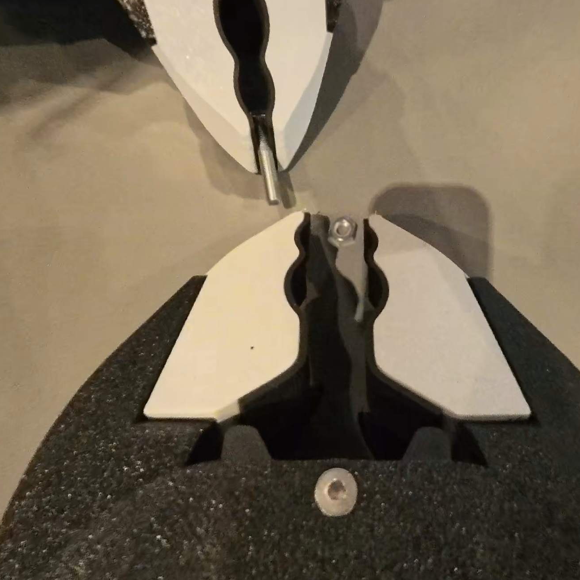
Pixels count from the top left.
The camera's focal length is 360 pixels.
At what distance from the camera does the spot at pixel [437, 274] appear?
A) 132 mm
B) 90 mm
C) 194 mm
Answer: B) 90 mm
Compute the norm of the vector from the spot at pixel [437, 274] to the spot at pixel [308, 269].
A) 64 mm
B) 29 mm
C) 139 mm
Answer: A) 64 mm
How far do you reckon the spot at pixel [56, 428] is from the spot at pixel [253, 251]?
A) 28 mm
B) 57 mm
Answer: B) 57 mm
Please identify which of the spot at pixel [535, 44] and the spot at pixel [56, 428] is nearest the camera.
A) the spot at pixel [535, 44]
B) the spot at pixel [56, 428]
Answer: B) the spot at pixel [56, 428]
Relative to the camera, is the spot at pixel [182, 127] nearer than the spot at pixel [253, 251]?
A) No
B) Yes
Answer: A) No
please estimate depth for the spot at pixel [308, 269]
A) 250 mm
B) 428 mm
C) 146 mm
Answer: C) 146 mm
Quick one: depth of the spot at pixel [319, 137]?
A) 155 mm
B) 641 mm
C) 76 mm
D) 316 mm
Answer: A) 155 mm
